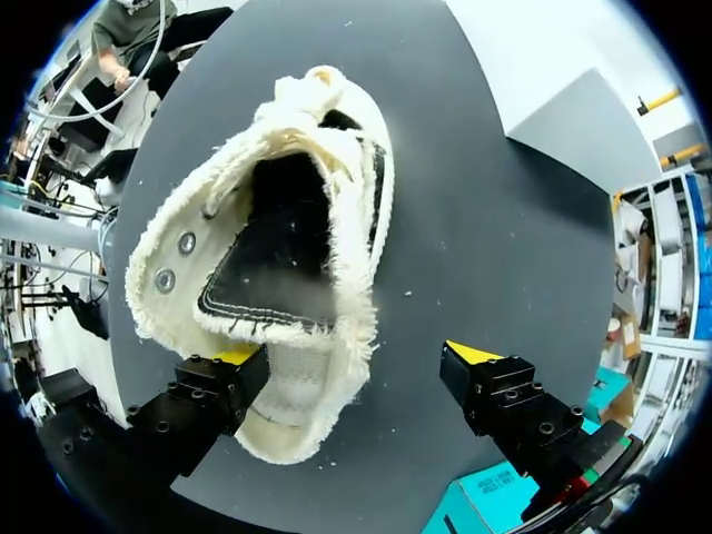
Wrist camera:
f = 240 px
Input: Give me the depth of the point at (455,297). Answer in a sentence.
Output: The distance from the camera to the point at (455,297) is 17.2 centimeters.
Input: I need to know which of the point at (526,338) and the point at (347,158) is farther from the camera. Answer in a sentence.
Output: Depth comparison of the point at (526,338) and the point at (347,158): the farther is the point at (526,338).
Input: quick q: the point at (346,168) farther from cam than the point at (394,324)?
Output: nope
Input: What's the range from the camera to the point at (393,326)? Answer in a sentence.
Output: The point at (393,326) appears at a camera distance of 16.6 centimeters.
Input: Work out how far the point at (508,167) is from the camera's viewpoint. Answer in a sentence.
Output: The range from the camera to the point at (508,167) is 18.4 centimeters.
